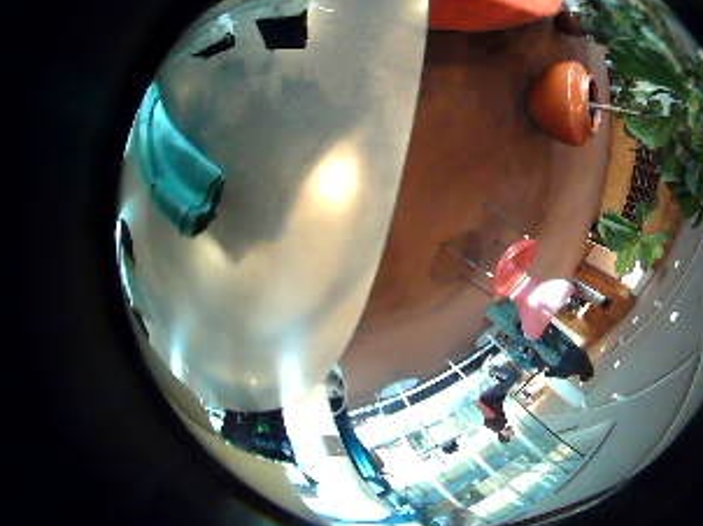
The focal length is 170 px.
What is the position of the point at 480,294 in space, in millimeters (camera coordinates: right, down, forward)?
(1323, 410, 1536)

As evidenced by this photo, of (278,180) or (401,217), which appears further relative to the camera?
(401,217)

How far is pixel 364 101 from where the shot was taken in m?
0.065

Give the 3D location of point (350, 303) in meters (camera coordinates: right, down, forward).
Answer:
(-0.002, 0.030, 0.137)

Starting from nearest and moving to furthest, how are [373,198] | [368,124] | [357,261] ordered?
[368,124] → [373,198] → [357,261]

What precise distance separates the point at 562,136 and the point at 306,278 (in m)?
1.556

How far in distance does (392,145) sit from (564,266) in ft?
16.914

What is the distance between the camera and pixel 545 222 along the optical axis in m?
1.137

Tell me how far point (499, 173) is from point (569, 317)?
6.653 m

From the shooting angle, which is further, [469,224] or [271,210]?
[469,224]

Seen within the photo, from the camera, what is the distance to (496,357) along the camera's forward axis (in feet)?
7.287

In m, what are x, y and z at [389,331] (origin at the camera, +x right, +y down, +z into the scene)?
(0.295, 0.605, 1.511)

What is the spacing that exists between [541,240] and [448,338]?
70.51 inches

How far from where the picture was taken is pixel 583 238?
172.8cm

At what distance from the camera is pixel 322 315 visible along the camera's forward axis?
139 millimetres

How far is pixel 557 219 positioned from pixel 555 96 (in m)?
1.944

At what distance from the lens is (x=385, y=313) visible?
135.7 cm

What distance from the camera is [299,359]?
0.168m

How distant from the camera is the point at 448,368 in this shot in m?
2.611

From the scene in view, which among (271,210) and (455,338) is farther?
(455,338)

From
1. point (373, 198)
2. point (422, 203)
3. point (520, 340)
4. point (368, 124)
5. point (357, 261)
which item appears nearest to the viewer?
point (368, 124)

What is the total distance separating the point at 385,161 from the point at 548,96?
1.395 m

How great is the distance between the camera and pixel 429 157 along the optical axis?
2.419 feet
